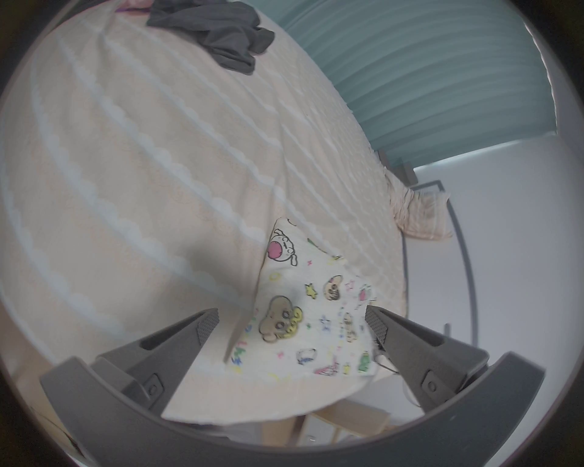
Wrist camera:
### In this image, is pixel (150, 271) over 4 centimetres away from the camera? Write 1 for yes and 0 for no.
1

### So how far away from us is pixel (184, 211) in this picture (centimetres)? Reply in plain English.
The z-distance from the camera to pixel (184, 211) is 13.8 centimetres.

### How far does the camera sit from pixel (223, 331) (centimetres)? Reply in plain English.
In camera coordinates, pixel (223, 331) has a depth of 13.9 centimetres.

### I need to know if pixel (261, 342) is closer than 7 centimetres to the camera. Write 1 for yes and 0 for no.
0

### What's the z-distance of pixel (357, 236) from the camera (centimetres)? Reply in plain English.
From where the picture was taken, pixel (357, 236) is about 41.1 centimetres away.

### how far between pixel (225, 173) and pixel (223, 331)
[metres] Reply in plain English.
Measured point to point, pixel (225, 173) and pixel (223, 331) are 0.179 metres apart.

